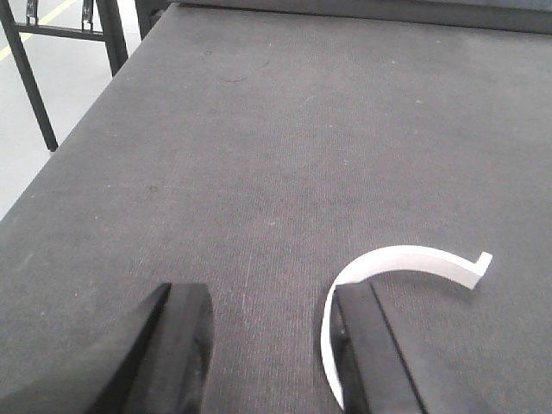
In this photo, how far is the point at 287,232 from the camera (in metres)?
0.40

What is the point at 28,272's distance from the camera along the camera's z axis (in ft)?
1.16

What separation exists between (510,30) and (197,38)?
55.6 cm

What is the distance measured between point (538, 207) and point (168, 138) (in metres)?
0.40

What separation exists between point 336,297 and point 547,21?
865 millimetres

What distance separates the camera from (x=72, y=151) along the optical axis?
1.556ft

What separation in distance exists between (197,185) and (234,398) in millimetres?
213

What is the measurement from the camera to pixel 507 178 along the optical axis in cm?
46.9

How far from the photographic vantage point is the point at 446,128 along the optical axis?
0.53m

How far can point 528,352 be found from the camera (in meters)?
0.32

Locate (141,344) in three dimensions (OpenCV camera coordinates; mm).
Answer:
(-25, 32, 88)

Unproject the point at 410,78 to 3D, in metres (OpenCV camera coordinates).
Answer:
(0.213, -0.164, 0.624)

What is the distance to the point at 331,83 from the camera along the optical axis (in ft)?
1.98

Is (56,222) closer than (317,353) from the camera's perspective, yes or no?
No

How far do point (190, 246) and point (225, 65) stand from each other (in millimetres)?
346

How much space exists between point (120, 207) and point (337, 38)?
0.48m

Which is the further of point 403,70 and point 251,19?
point 251,19

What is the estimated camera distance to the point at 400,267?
368 mm

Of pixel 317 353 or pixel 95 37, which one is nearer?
pixel 317 353

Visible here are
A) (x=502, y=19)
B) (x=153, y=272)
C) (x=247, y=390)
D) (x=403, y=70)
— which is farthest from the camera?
(x=502, y=19)

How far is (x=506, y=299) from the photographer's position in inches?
13.87

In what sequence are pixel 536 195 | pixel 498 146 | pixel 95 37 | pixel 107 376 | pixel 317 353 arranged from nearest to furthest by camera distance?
1. pixel 107 376
2. pixel 317 353
3. pixel 536 195
4. pixel 498 146
5. pixel 95 37

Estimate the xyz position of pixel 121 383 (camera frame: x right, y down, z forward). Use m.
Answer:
(-0.026, 0.034, 0.077)
